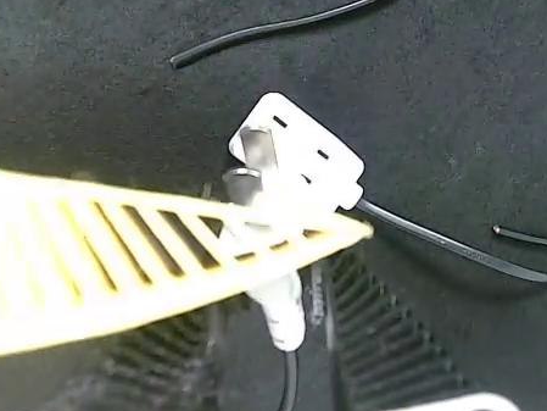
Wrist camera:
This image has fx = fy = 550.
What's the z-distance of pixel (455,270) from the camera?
approximately 25.0 centimeters
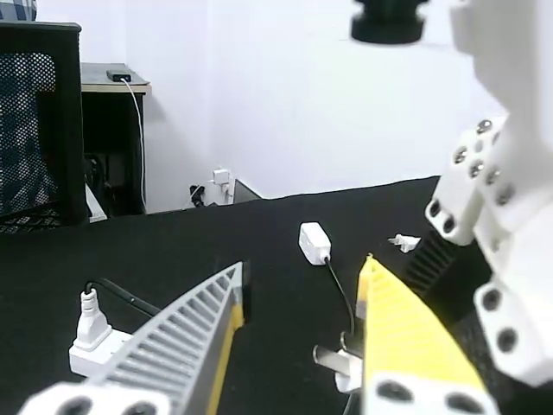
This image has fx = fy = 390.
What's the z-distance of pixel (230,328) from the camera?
approximately 10.9 centimeters
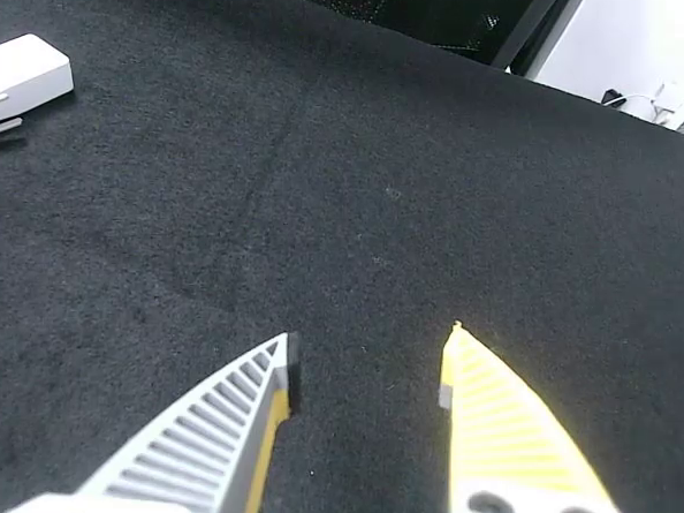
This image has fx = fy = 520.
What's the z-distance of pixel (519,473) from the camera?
approximately 9.5 centimeters
